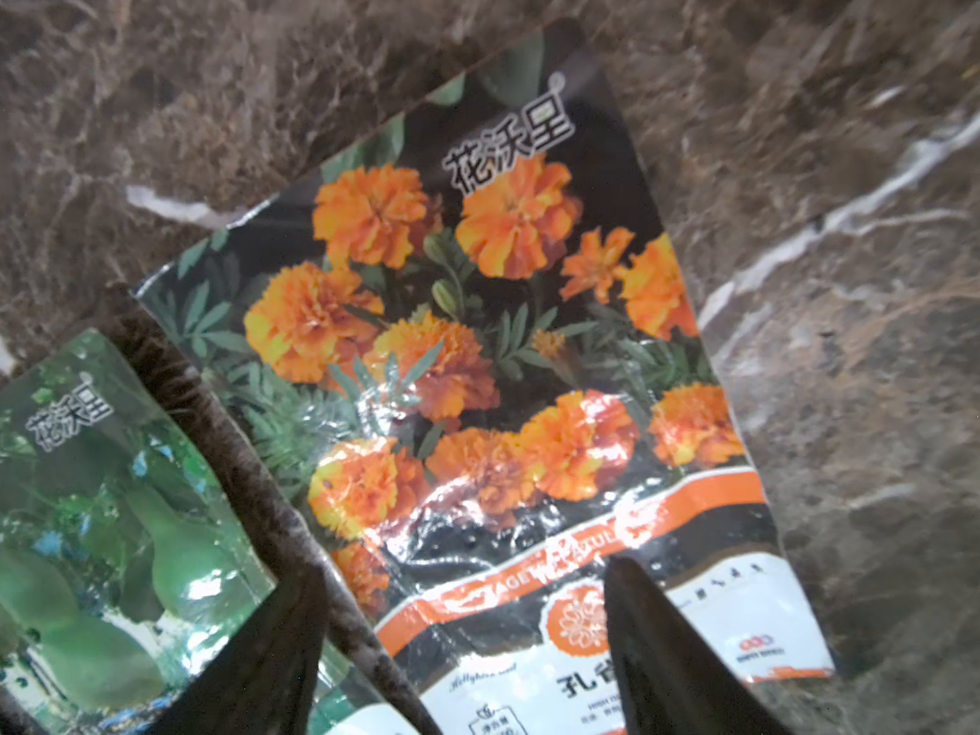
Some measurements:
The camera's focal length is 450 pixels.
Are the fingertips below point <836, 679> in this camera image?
no
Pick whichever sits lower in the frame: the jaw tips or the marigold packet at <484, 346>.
the jaw tips
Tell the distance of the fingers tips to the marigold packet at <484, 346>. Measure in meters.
0.050
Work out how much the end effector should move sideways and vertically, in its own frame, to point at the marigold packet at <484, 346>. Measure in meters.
right by 0.004 / up by 0.034
